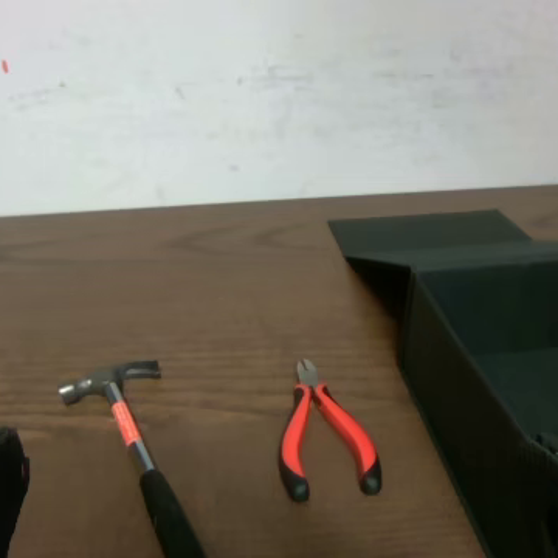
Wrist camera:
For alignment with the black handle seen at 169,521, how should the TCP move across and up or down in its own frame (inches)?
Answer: 2.0 inches left, 5.9 inches down
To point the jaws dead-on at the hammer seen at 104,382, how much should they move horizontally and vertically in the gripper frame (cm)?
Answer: 11.5 centimeters left, 14.1 centimeters down
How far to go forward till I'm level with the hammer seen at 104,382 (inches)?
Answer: 8.1 inches
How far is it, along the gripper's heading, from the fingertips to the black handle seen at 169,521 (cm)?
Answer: 10.4 centimeters
